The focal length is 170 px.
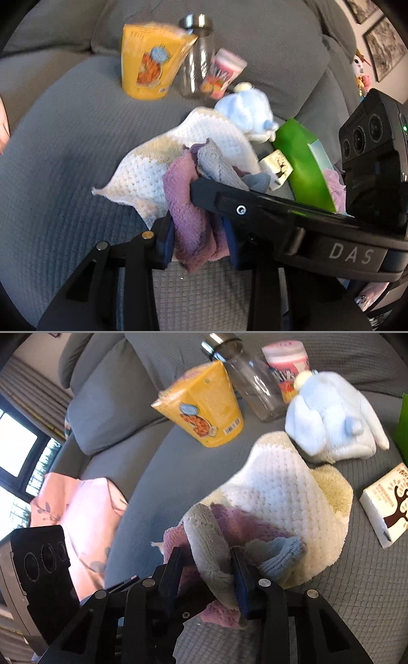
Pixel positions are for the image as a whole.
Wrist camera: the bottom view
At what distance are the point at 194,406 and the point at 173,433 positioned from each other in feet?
0.703

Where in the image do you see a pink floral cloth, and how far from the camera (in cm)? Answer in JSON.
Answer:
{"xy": [83, 519], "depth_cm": 40.8}

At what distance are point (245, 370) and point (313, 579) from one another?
0.265 meters

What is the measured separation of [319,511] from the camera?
0.309ft

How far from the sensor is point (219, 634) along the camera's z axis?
118 millimetres

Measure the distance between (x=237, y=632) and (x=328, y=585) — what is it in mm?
90

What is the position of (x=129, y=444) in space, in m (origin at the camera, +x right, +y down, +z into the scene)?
(-0.236, -0.172, 0.466)

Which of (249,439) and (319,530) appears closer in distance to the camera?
(319,530)

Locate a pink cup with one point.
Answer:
(287, 361)

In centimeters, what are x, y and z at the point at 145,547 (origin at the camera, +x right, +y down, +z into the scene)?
(-9.0, 7.3, 23.4)

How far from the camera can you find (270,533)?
0.109m

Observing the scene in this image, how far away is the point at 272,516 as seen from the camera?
11.4 cm

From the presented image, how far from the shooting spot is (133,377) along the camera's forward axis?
0.323 meters

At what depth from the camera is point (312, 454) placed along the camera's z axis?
0.383 ft

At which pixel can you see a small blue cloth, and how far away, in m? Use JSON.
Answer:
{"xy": [281, 551], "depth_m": 0.092}

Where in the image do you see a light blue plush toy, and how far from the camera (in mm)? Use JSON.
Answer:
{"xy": [329, 418], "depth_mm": 93}

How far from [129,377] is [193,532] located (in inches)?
17.89

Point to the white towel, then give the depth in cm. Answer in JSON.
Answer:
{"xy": [281, 492], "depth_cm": 11.4}

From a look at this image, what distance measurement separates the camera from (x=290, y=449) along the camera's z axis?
0.125 m

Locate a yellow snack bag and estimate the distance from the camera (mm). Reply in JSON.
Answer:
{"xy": [206, 407], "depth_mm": 191}

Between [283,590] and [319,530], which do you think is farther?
[319,530]

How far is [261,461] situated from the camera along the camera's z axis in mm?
143

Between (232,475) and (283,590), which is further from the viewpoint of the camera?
(232,475)
